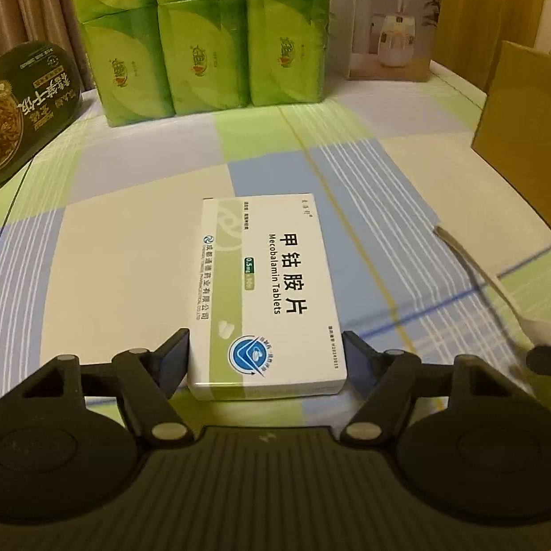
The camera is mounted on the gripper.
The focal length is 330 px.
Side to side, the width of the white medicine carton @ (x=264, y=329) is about 65 mm.
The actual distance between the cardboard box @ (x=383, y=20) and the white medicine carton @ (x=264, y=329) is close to 399 mm.
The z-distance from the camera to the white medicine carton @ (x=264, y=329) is 143 mm.
